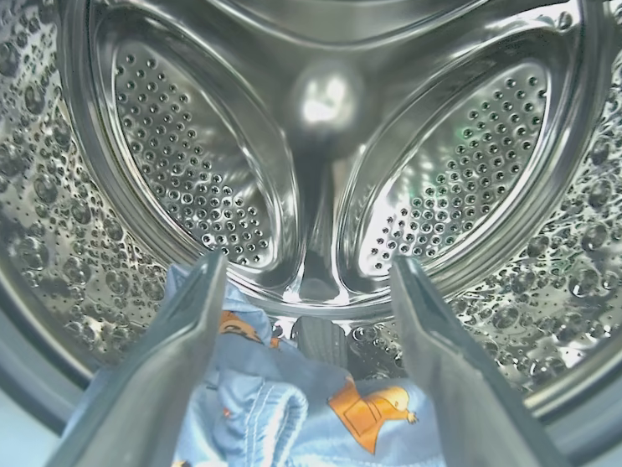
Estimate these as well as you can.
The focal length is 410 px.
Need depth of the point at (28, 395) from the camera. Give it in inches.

Roughly 7.7 inches

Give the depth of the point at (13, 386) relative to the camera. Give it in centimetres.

Roughly 19.2 centimetres

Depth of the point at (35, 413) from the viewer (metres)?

Roughly 0.192 metres

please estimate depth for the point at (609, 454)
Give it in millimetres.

Roughly 155 millimetres

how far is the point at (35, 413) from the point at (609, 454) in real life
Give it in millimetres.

Roughly 244 millimetres

